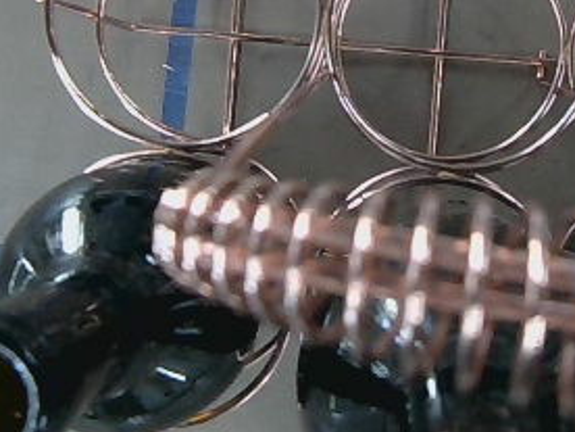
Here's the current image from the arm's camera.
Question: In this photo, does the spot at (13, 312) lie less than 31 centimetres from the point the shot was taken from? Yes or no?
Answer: Yes.

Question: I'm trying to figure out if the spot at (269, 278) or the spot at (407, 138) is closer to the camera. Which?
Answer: The spot at (269, 278).

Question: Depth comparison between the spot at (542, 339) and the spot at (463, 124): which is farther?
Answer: The spot at (463, 124).

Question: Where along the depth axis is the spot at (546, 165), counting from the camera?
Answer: 40.0 centimetres.

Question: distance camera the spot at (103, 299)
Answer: 20.0 centimetres.

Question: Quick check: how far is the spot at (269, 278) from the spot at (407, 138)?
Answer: 31.6 centimetres.

